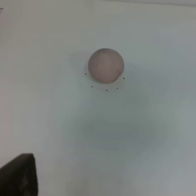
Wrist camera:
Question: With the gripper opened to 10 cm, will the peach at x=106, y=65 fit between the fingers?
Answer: yes

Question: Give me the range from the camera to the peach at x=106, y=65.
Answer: The scene depth at the peach at x=106, y=65 is 47.1 cm.

